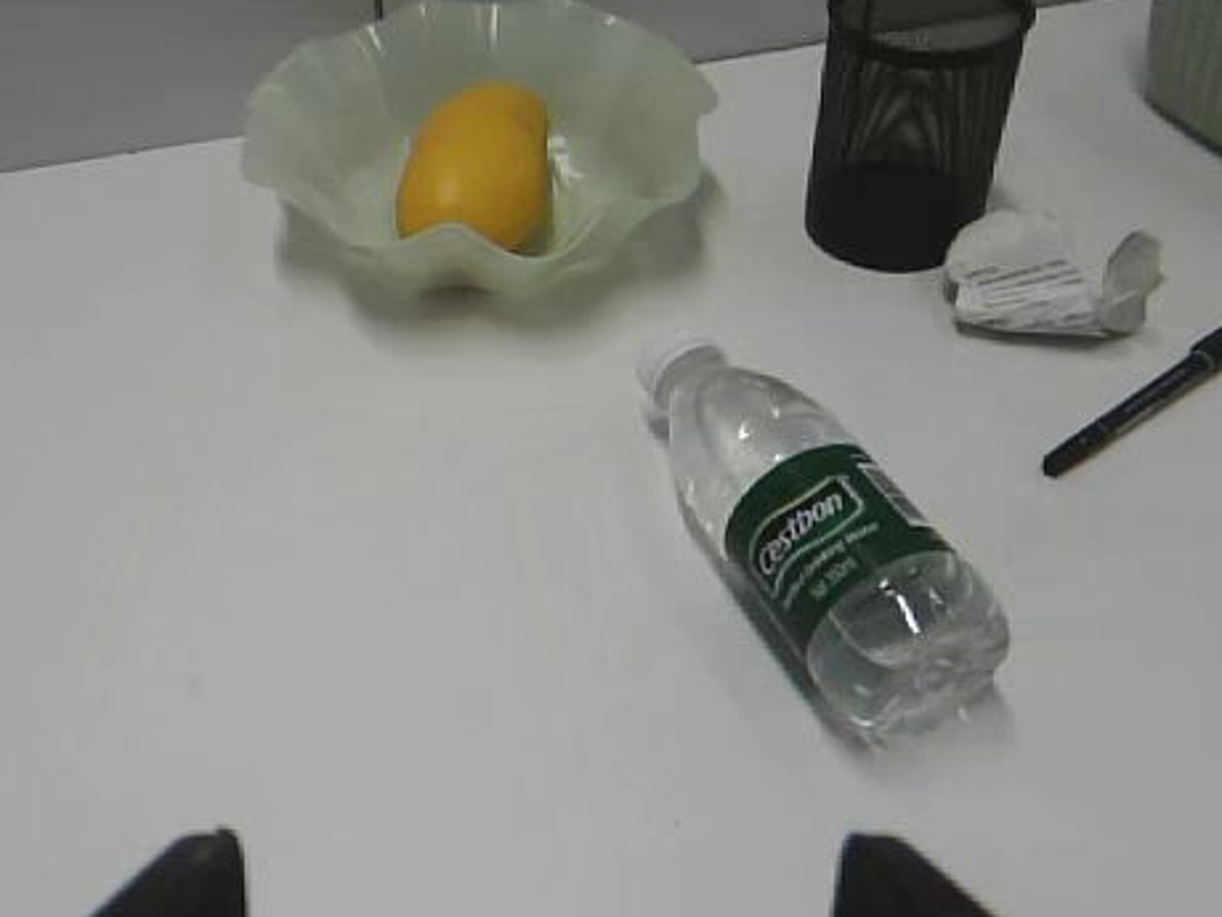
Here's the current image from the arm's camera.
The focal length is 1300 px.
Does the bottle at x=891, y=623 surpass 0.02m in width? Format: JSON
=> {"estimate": true}
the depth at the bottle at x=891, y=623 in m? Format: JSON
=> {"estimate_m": 0.394}
